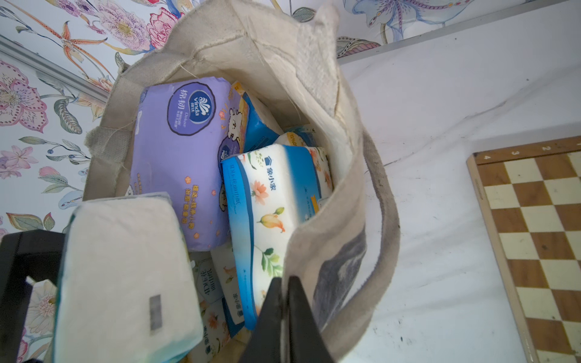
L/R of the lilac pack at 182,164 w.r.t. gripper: left
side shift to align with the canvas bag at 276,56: left by 7 millimetres
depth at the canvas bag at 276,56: 142 millimetres
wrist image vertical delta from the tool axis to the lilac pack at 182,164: up by 23 millimetres
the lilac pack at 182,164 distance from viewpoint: 159 millimetres
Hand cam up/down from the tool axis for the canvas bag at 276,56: up
